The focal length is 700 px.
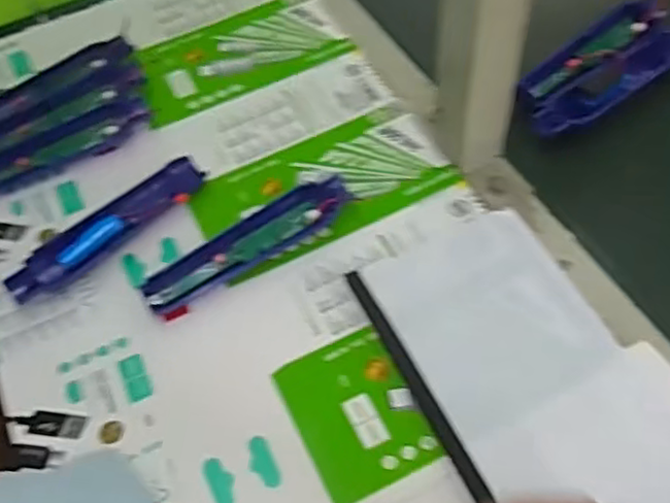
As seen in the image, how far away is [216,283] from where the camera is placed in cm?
51.2

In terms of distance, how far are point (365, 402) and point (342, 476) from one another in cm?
5.0

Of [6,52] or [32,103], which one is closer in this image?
[32,103]

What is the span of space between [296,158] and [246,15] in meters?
0.196

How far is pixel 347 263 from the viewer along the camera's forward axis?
0.518 metres

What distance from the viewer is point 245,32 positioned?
0.671 m

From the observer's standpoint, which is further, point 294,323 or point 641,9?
point 641,9

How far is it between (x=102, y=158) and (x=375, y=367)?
0.980 ft

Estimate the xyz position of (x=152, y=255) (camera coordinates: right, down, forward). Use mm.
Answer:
(-138, 3, 528)

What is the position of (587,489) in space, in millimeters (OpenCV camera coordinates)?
(153, 144, 425)

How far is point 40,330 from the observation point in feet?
1.646

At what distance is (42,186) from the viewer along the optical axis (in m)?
0.578

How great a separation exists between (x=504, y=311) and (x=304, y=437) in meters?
0.163

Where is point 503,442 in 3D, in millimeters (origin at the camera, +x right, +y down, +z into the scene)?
(107, 121, 443)

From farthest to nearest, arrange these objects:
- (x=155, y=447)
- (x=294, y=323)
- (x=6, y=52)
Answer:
(x=6, y=52), (x=294, y=323), (x=155, y=447)

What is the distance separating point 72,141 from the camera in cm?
59.2

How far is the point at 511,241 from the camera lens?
1.693 feet

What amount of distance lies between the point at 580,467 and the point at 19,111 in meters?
0.527

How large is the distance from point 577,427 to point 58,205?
42.9 cm

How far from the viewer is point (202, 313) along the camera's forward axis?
50.1cm

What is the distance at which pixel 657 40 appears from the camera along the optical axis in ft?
1.982

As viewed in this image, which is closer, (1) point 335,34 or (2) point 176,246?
(2) point 176,246

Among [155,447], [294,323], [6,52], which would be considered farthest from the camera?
[6,52]
